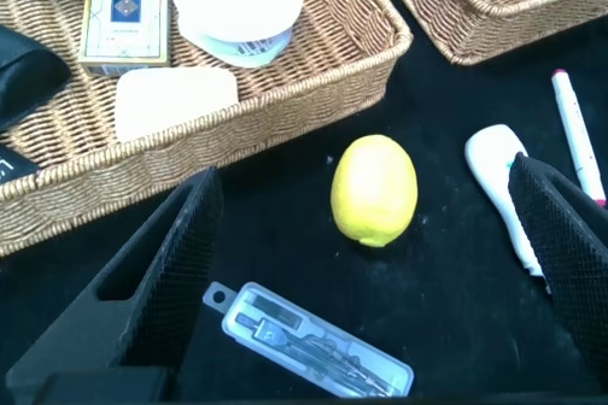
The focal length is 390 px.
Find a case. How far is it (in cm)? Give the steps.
Pixel: (311, 342)
Edge pixels: (303, 377), (332, 324)
Apparent size = sqrt((332 - 303)^2 + (377 - 324)^2) = 60 px
Actual size: about 3.6 cm
Depth = focal length * actual size / apparent size = 390 * 3.6 / 60 = 23.4 cm
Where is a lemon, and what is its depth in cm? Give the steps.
Pixel: (374, 191)
Edge pixels: (374, 135), (374, 247)
Apparent size = 247 - 135 = 112 px
Actual size: about 7.9 cm
Depth = focal length * actual size / apparent size = 390 * 7.9 / 112 = 27.5 cm
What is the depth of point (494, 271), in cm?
30.7
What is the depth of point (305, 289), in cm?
27.4
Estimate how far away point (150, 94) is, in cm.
27.7
